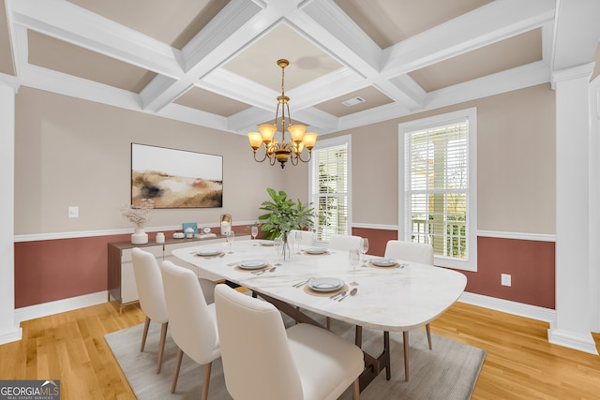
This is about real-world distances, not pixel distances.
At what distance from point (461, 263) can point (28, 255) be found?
16.2 feet

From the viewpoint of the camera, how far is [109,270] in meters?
3.39

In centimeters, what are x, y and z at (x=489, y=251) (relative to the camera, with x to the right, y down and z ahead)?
(223, 61, 321)

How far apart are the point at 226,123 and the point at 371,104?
236 cm

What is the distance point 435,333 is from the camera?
2.62 metres

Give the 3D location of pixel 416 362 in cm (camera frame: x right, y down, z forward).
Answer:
(92, 128, 215)

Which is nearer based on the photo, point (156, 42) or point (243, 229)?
point (156, 42)

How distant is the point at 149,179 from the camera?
374cm

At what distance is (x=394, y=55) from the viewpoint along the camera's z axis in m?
2.56

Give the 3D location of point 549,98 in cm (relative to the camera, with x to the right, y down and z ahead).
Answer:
(260, -105, 284)

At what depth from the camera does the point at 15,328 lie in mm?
2502

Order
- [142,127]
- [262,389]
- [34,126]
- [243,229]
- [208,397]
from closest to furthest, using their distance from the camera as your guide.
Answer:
[262,389], [208,397], [34,126], [142,127], [243,229]

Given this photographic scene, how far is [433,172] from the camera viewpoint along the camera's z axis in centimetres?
367

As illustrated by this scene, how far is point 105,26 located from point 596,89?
4364 mm

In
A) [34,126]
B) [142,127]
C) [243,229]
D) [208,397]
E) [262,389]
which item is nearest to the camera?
[262,389]

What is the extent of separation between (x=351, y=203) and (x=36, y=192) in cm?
404

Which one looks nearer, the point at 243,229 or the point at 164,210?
the point at 164,210

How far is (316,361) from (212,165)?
12.0 ft

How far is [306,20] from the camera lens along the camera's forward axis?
1.94 m

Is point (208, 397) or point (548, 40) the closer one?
point (208, 397)

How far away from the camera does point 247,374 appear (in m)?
1.13

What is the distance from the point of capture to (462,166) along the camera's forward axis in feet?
11.2

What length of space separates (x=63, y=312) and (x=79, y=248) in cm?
71
